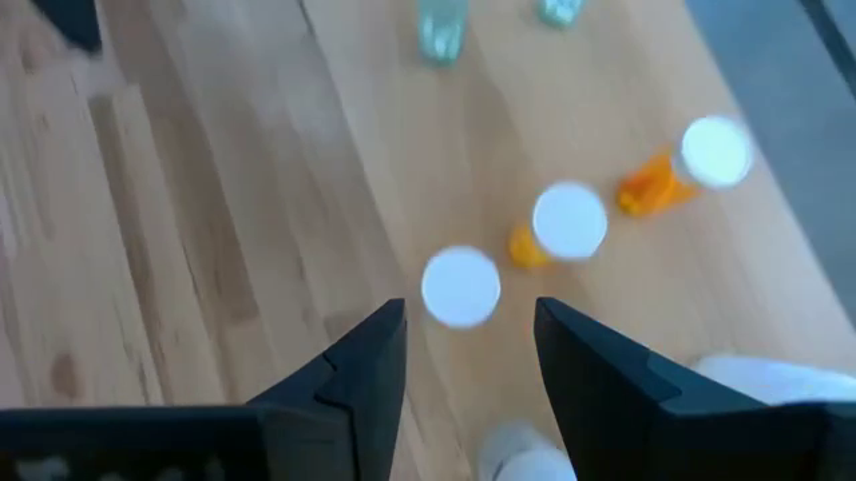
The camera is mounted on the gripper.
How far away from the fingertips is the bottle seen at <700, 166>? Roughly is fine.
Answer: 11 centimetres
Project the fingertip-to-white cap seen at <462, 274> vector onto the approach axis: how long is it? Roughly is fine.
Answer: 3 centimetres
